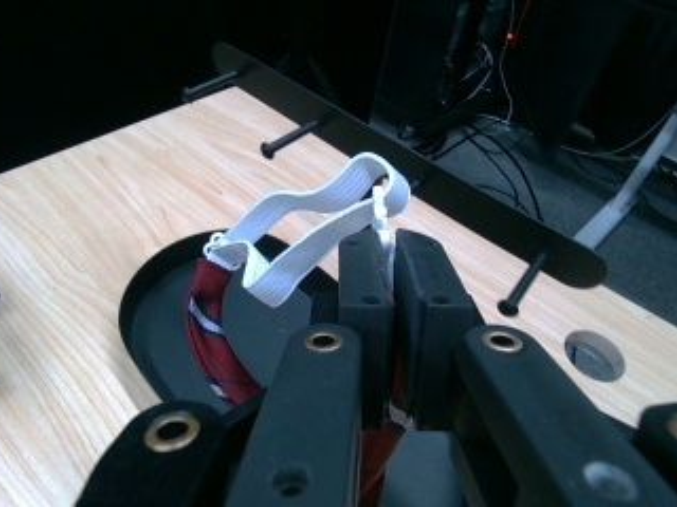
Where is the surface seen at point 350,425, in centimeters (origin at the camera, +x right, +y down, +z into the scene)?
(0.1, 2.1, 5.5)

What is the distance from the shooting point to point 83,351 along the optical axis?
0.35 m

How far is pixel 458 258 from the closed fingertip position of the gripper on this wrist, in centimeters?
35.2

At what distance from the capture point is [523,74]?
170.1 cm

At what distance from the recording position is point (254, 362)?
0.35 metres

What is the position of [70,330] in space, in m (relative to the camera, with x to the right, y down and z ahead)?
(-0.208, 0.060, 0.361)

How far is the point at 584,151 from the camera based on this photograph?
180.3cm

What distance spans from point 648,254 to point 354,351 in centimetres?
170.4

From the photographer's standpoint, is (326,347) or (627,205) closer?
(326,347)

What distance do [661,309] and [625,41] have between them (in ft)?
3.18

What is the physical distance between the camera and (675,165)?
1.74 m

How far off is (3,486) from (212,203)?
284 millimetres

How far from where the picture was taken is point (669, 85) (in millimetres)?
1549

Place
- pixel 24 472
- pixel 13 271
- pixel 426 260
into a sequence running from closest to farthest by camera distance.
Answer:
pixel 426 260 → pixel 24 472 → pixel 13 271

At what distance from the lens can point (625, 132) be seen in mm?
1716

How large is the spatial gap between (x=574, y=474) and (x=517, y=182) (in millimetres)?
1743

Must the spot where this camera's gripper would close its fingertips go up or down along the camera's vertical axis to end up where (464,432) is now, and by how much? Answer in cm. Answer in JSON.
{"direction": "down", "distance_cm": 2.2}

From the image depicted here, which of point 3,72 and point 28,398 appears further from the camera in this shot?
point 3,72

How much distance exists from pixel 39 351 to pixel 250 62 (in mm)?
266

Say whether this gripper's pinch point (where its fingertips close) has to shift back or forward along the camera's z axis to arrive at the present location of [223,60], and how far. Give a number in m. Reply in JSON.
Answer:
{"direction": "forward", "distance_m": 0.168}

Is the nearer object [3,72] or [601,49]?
[3,72]

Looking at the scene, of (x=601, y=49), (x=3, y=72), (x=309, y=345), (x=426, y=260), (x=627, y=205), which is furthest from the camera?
(x=627, y=205)

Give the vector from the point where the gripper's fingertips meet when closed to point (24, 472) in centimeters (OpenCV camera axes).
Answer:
(-20.7, 13.0, 17.7)

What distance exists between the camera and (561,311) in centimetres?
41.0

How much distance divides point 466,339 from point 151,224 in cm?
43.0

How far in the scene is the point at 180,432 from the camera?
6.0 cm

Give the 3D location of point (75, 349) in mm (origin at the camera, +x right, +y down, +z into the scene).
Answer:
(-199, 73, 350)
